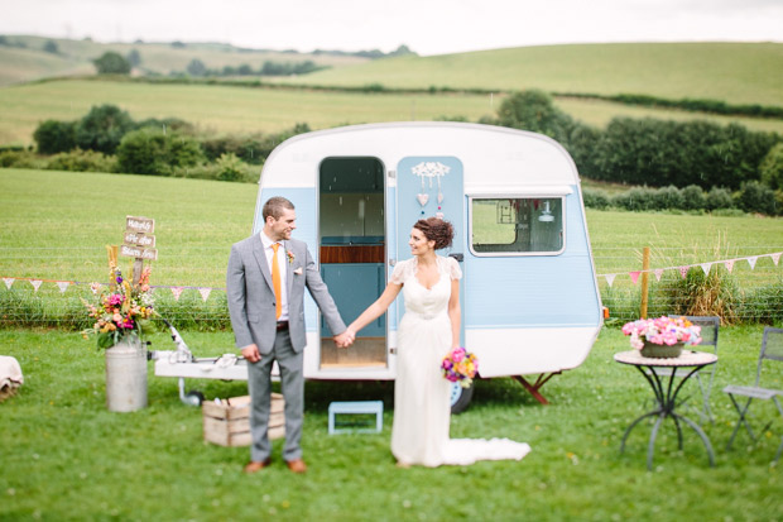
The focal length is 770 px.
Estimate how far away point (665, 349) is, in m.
5.672
